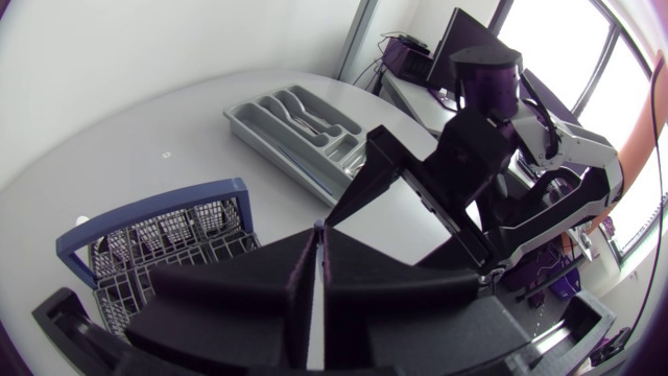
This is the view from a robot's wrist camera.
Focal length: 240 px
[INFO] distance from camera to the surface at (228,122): 0.576 m
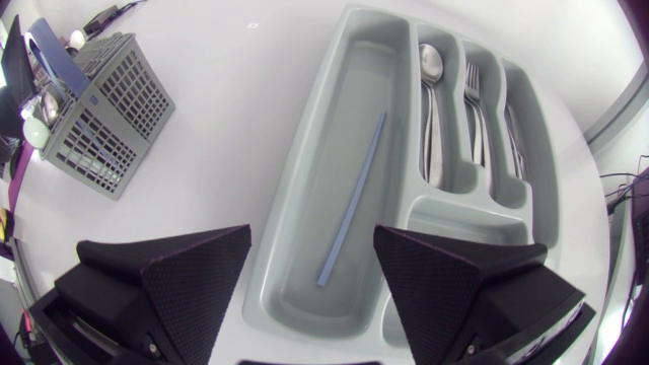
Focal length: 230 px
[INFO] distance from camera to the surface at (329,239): 0.179 m
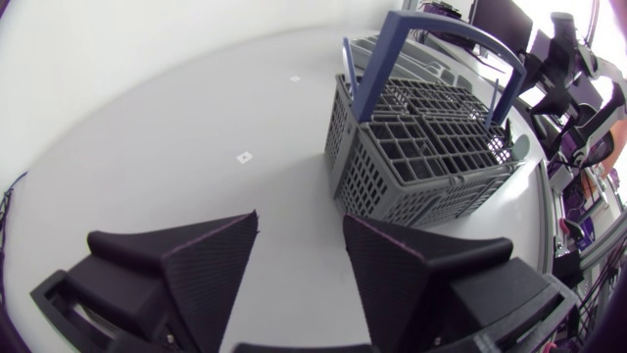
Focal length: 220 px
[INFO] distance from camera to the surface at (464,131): 0.188 m
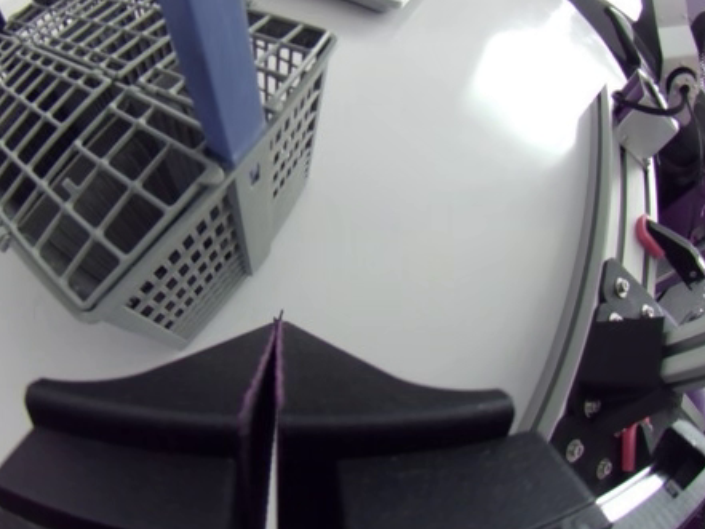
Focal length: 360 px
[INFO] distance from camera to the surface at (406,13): 0.346 m
